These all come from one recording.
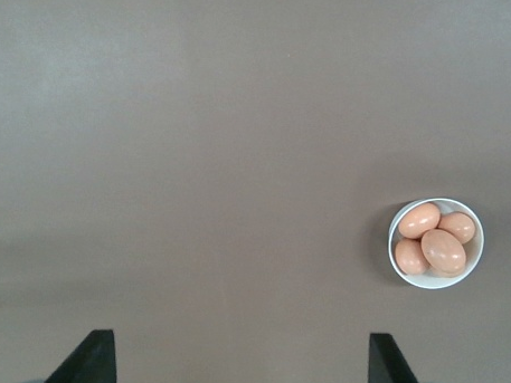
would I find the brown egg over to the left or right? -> right
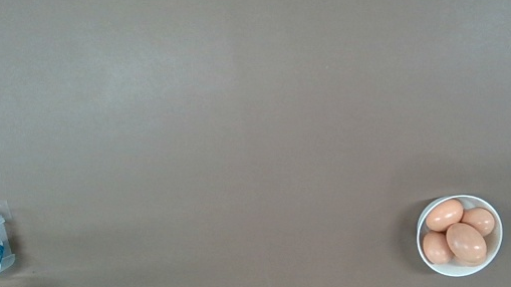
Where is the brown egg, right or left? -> right
